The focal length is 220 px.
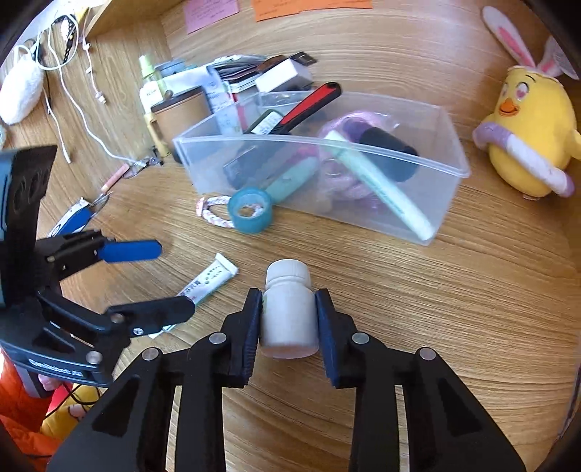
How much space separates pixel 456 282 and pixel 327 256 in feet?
0.338

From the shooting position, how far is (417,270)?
14.2 centimetres

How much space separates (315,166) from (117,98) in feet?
1.584

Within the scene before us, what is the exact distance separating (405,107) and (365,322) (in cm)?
23.5

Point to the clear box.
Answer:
[447, 145]

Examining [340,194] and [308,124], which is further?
[308,124]

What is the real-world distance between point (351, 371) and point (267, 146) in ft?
0.494

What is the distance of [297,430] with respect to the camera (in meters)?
0.090

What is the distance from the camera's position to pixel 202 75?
0.257 m

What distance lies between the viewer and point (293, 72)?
26.6cm

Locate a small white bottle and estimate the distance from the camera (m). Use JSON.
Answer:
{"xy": [289, 309], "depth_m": 0.101}

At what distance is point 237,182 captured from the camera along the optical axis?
0.684 feet

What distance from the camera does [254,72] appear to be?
291 millimetres

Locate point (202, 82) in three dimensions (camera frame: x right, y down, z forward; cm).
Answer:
(-13.5, -25.5, 27.6)

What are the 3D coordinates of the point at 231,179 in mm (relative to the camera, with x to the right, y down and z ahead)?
(-53, -60, 208)

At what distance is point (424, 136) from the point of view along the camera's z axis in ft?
0.691

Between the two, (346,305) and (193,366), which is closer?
(193,366)

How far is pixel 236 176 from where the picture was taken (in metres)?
0.202

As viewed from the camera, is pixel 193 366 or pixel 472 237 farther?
pixel 472 237

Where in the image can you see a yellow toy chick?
[527, 138]
